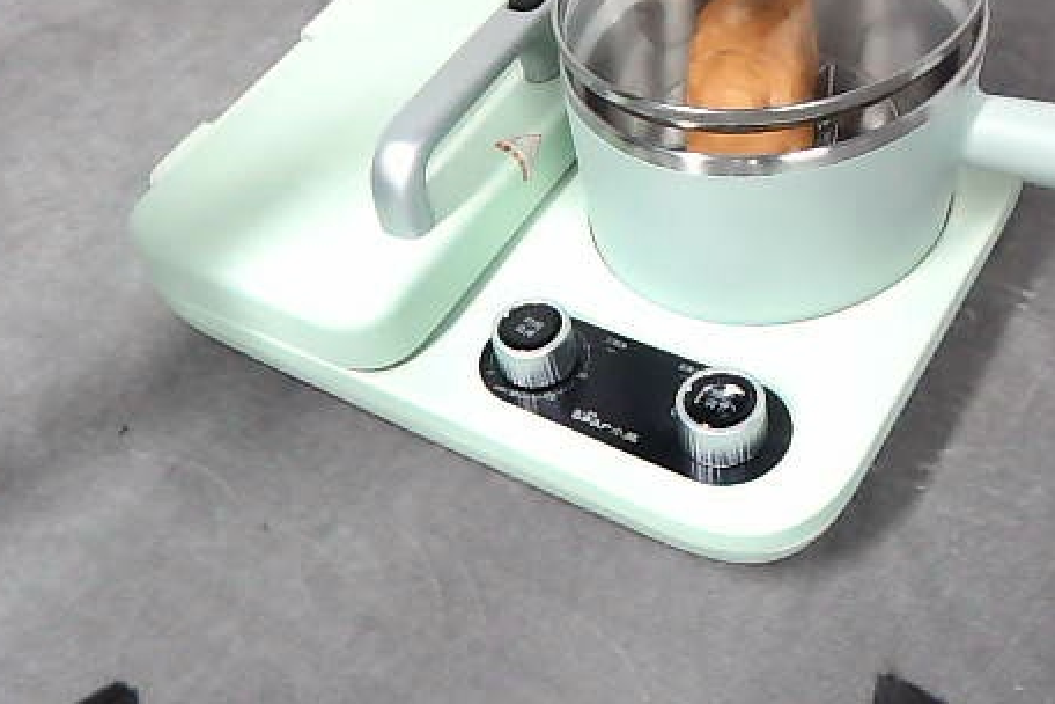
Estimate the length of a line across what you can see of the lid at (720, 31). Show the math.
Actual size ≈ 15.2 cm
Endpoints: (558, 31), (979, 31)
Size in the image = 979 - 558 = 421 px
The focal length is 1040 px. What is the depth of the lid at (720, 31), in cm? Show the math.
Distance = focal length * actual size / size in the image = 1040 * 15.2 / 421 = 37.5 cm
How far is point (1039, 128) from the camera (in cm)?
36.7
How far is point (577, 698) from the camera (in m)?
0.404
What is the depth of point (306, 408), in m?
0.516
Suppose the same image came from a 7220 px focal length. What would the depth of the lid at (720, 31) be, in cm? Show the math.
Distance = focal length * actual size / size in the image = 7220 * 15.2 / 421 = 260.7 cm
